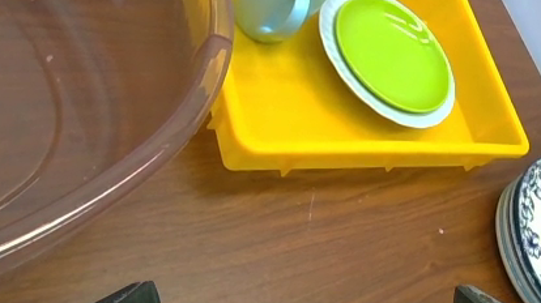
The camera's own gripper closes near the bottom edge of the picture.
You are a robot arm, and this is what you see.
the bowl near 68,21 distance from fingertips (m): 0.37
